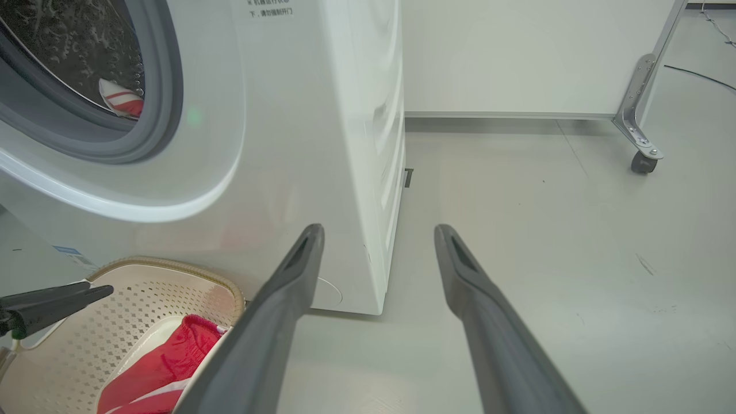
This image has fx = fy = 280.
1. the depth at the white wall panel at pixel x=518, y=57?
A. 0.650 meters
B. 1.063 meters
A.
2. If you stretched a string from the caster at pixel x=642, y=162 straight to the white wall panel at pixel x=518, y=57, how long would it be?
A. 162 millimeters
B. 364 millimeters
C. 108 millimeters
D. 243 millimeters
B.
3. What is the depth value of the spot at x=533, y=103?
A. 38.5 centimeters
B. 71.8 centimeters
B.
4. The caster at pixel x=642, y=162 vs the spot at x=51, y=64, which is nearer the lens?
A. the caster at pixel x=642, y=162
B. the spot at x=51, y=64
B.
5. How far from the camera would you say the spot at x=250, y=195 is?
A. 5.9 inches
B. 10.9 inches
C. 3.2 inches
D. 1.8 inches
B.
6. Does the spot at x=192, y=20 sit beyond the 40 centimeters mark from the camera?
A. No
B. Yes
A.
